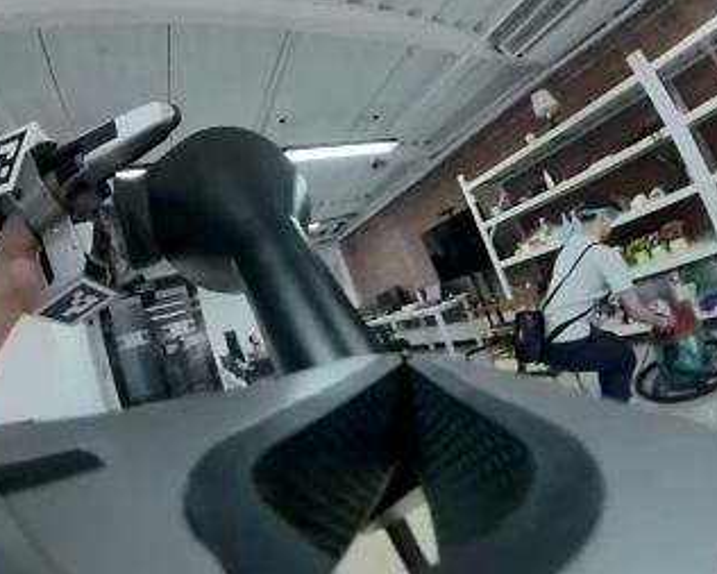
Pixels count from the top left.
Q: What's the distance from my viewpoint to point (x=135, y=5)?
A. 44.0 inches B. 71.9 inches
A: A
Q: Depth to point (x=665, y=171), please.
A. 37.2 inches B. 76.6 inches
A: B
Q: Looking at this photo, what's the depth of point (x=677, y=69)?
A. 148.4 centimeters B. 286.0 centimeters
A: A
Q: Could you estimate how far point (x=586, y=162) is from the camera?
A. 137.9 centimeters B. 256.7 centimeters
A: B
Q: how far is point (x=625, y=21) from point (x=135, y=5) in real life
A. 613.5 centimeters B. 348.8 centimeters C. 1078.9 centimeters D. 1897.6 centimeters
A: B
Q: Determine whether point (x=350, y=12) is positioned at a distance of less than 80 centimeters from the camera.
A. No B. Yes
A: A
